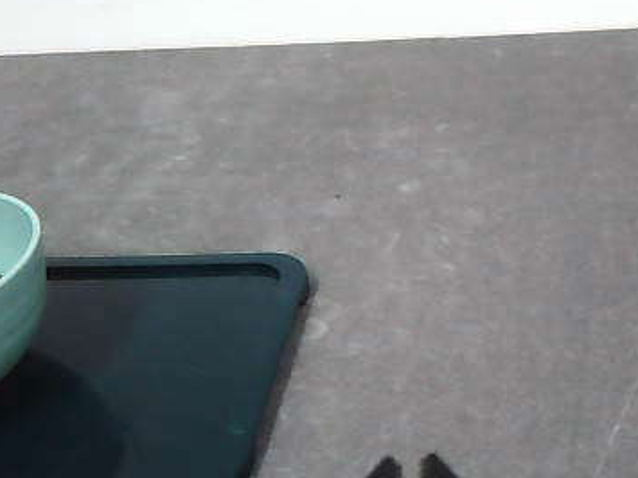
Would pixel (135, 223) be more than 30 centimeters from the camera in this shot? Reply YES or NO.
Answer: YES
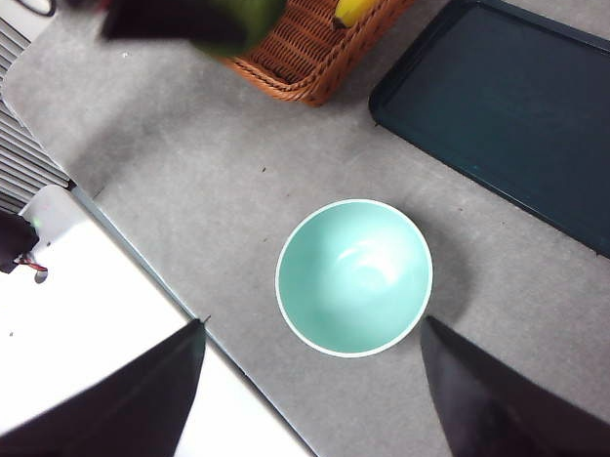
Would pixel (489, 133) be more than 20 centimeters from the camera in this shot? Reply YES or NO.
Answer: YES
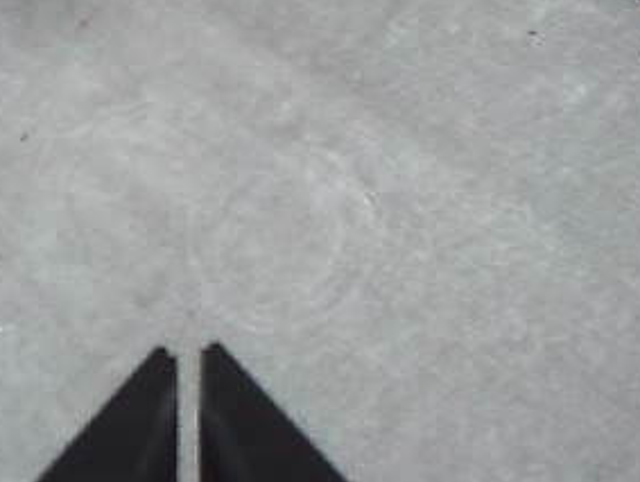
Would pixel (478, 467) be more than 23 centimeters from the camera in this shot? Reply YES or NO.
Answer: YES
